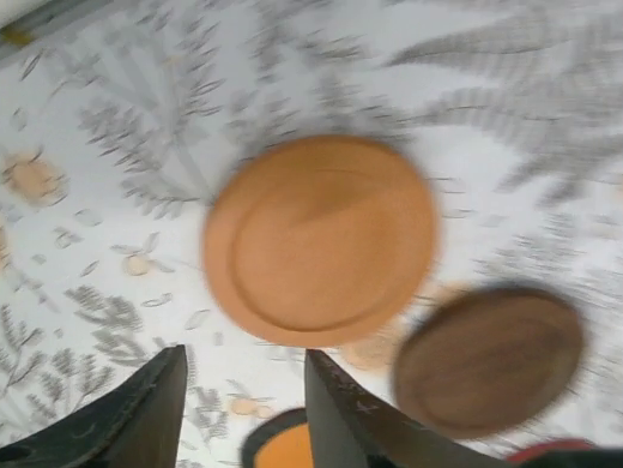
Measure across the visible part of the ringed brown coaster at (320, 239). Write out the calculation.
Real size ≈ 9.0 cm
Opposite edges: (204, 241), (436, 241)
Size in pixels = 436 - 204 = 232 px
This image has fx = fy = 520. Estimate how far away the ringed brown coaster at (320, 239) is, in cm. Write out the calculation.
Depth = focal length * real size / size in pixels = 520 * 9.0 / 232 = 20.2 cm
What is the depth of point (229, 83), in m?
0.165
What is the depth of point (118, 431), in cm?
8.4
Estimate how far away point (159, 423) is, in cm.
10.4
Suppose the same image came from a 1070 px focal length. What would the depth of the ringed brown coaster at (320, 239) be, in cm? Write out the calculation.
Depth = focal length * real size / size in pixels = 1070 * 9.0 / 232 = 41.5 cm
